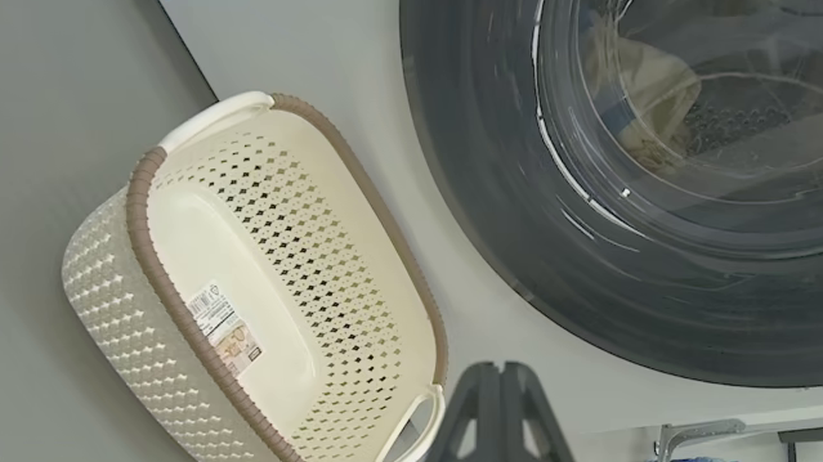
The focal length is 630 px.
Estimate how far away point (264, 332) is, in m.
0.57
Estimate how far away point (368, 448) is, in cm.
51.1
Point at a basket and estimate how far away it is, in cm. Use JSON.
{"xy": [242, 277], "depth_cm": 56.7}
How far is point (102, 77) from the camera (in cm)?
49.8
